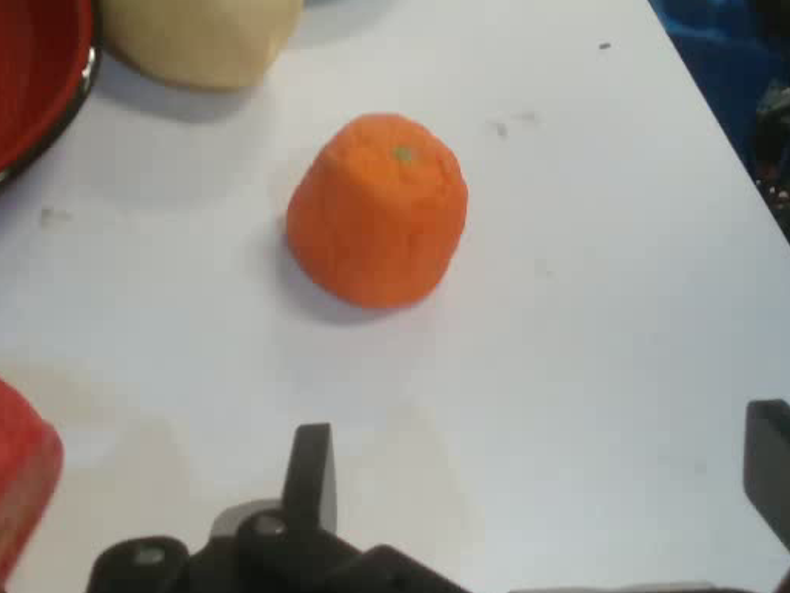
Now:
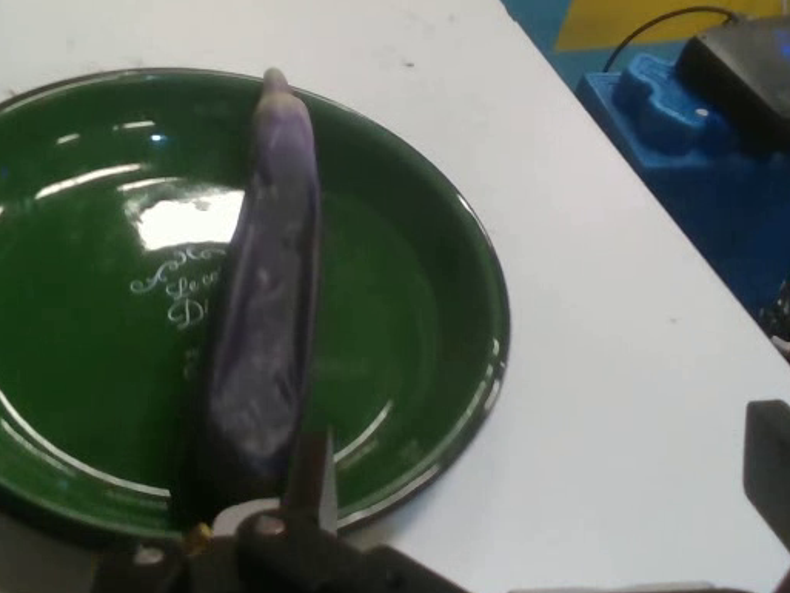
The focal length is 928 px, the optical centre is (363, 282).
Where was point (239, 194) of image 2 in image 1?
out of view
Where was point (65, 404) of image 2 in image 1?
out of view
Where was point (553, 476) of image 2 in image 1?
[439, 16]
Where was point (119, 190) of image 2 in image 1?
out of view
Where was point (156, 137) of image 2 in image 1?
out of view
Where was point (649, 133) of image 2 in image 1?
[674, 4]
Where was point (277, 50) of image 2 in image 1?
out of view
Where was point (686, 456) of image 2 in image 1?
[546, 36]
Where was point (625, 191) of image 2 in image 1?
out of view
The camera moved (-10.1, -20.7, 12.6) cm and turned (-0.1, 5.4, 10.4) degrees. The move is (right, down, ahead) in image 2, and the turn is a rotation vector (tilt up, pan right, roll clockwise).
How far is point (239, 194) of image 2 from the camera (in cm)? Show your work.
Same point in image 1: out of view, so can't triangulate
Depth by eye ≈ 40.1 cm
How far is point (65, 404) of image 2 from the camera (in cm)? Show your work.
Same point in image 1: out of view, so can't triangulate
Depth by eye ≈ 31.8 cm
